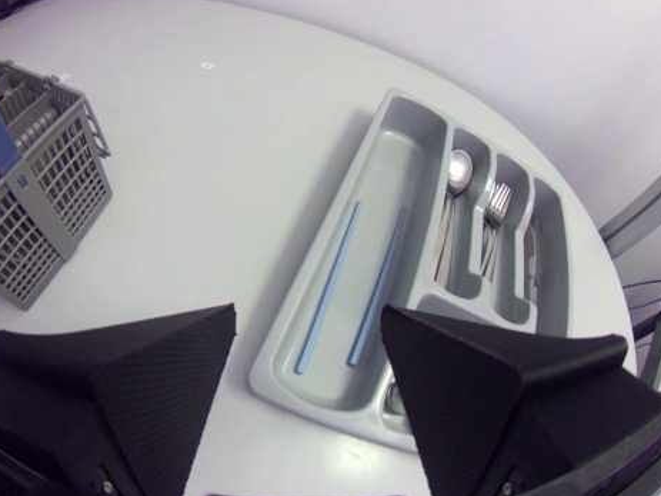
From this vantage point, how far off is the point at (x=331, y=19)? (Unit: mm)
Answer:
Roughly 530 mm.
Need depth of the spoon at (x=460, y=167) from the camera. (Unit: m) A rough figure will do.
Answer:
It's about 0.37 m away.
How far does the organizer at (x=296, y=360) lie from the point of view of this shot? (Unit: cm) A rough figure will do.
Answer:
24 cm, roughly.
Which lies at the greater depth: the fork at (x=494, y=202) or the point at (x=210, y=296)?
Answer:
the fork at (x=494, y=202)
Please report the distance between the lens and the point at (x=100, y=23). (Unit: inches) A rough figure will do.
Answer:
Roughly 16 in from the viewpoint.
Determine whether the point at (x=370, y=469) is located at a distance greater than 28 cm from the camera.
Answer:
No
